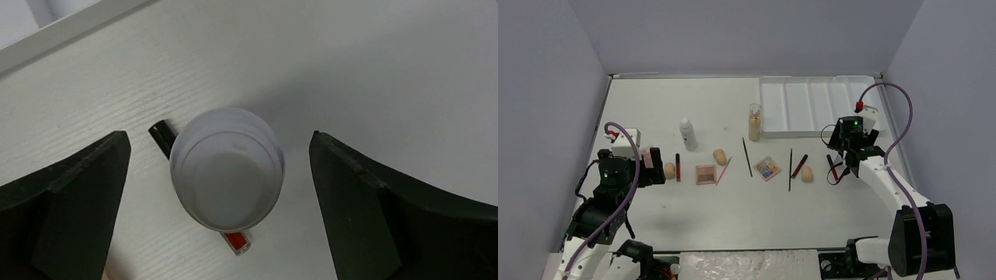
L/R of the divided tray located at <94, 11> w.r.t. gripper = left
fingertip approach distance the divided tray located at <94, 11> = 106 mm
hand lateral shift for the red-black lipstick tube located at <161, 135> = 38 mm to the left
